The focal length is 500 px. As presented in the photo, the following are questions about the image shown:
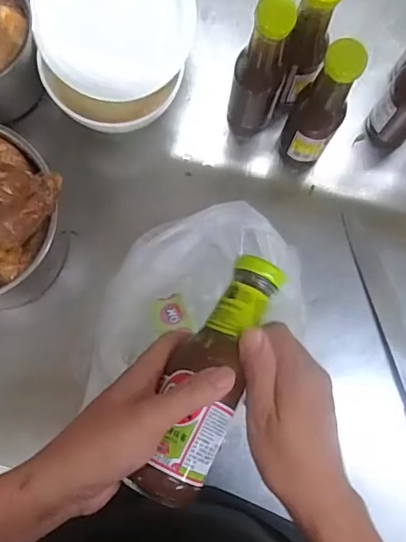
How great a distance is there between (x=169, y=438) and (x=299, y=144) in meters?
0.43

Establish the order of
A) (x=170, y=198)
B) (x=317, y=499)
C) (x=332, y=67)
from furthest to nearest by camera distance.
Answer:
(x=170, y=198)
(x=332, y=67)
(x=317, y=499)

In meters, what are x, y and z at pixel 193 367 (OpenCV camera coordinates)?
(-0.006, 0.068, 0.347)

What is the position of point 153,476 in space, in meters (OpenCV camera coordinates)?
(-0.034, 0.139, 0.328)

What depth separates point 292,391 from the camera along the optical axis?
34.1 centimetres

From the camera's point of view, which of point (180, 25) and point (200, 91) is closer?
point (180, 25)

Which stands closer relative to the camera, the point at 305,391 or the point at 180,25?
the point at 305,391

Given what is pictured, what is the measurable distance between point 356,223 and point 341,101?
16.3cm

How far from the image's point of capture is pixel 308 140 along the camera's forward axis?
0.62 meters

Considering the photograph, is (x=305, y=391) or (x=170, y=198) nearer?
(x=305, y=391)

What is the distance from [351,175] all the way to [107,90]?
34.6cm

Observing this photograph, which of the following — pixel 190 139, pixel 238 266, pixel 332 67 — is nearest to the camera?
pixel 238 266

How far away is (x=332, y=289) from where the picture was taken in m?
0.66

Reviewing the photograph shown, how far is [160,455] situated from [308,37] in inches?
18.72

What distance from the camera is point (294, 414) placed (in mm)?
335

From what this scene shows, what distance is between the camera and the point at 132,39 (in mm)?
633

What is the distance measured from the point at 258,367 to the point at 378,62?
567 millimetres

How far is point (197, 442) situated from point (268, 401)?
5.6 centimetres

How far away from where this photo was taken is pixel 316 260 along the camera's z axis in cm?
66.2

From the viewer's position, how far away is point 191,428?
331mm

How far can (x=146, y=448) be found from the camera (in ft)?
1.01

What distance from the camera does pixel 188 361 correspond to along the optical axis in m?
0.35

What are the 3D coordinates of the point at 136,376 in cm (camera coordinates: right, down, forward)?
(-4.7, 7.4, 34.6)
